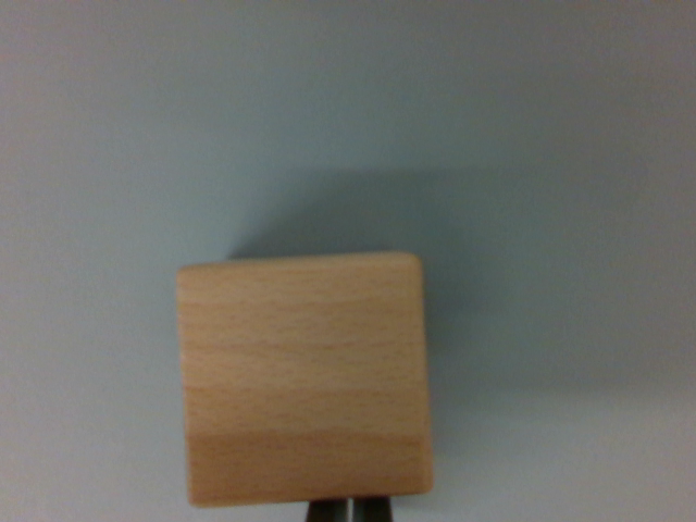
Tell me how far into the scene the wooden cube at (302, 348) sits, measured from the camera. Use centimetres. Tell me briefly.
The distance from the camera to the wooden cube at (302, 348) is 11.7 centimetres.
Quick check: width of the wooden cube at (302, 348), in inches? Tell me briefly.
The real-world width of the wooden cube at (302, 348) is close to 1.7 inches.
